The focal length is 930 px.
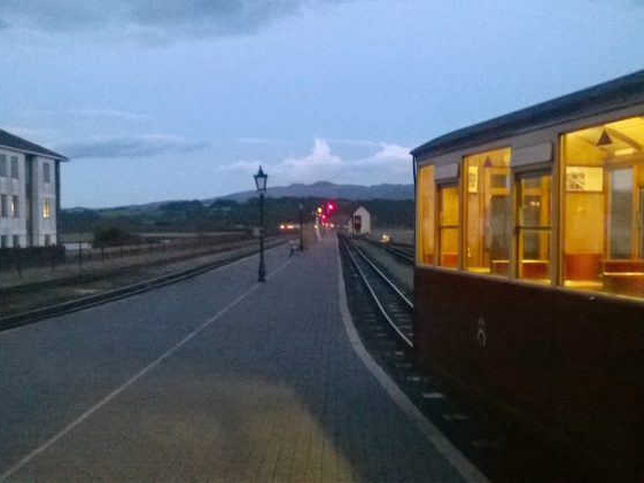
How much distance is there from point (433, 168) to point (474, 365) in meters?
2.88

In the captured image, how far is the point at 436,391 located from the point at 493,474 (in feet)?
14.1

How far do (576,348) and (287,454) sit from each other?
3009 mm

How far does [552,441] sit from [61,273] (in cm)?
3583

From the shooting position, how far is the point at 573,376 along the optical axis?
6.59 metres

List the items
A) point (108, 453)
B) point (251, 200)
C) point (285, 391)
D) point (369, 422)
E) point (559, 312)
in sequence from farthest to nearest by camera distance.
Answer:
1. point (251, 200)
2. point (285, 391)
3. point (369, 422)
4. point (108, 453)
5. point (559, 312)

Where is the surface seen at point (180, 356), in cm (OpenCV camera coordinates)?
(-231, 188, 1521)

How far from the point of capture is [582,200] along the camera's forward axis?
7.00m

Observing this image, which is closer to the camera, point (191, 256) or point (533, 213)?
point (533, 213)

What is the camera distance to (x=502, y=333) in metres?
8.19

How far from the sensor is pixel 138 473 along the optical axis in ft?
24.9

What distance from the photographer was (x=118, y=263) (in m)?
49.3

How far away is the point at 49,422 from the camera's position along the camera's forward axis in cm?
964

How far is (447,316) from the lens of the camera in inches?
402

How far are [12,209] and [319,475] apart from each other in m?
56.7

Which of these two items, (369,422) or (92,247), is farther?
(92,247)

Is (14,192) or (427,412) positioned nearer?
(427,412)

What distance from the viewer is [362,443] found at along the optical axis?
889 centimetres

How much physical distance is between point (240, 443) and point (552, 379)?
10.4 feet

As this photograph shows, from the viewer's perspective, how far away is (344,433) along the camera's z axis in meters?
9.38

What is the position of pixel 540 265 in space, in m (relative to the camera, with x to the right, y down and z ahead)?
(1.76, 0.19, 7.60)

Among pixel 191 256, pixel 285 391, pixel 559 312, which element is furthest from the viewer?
pixel 191 256

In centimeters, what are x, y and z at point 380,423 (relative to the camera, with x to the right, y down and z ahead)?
(61, 192, 985)
